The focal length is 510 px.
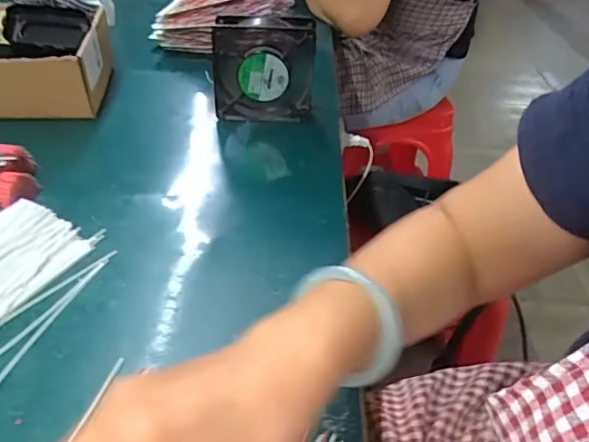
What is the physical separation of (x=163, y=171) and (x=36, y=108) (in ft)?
0.60

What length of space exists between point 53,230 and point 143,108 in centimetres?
28.1

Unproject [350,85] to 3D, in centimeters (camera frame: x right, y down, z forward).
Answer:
(11.9, -28.7, 108.5)

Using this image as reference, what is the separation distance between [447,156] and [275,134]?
2.704 feet

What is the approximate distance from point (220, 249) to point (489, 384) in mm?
254

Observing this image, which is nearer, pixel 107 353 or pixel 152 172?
pixel 107 353

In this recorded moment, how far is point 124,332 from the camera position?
38.4cm

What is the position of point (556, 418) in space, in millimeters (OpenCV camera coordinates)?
(110, 83, 221)

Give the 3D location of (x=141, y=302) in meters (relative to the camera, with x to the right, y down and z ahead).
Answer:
(-0.126, 0.067, 0.410)

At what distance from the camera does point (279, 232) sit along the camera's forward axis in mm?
487

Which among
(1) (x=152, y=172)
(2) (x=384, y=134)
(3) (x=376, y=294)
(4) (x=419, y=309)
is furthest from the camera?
(2) (x=384, y=134)

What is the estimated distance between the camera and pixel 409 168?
65.88 inches

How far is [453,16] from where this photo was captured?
1.05 metres

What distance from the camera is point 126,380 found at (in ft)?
0.69

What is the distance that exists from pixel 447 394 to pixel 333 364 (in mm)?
238

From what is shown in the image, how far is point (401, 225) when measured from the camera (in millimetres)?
372

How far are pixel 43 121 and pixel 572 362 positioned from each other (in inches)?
24.36

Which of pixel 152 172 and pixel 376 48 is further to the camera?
pixel 376 48

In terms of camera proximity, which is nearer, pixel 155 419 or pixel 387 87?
pixel 155 419

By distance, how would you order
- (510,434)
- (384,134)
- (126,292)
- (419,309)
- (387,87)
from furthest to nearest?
(384,134) → (387,87) → (126,292) → (419,309) → (510,434)

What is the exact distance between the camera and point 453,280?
0.35 metres

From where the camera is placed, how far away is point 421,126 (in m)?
1.25

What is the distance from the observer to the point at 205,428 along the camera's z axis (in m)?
0.20
